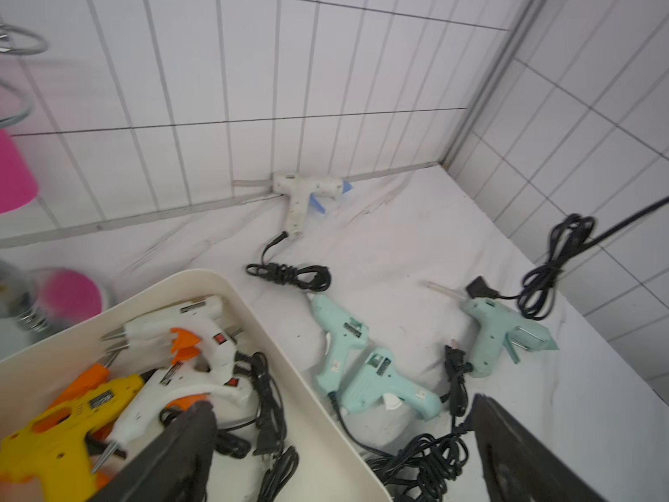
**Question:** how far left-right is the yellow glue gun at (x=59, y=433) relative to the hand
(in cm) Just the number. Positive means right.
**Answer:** -24.2

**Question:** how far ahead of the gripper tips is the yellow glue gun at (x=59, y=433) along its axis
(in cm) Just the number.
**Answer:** 9.3

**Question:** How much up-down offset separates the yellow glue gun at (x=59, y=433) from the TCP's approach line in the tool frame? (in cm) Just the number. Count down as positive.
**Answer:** +16.3

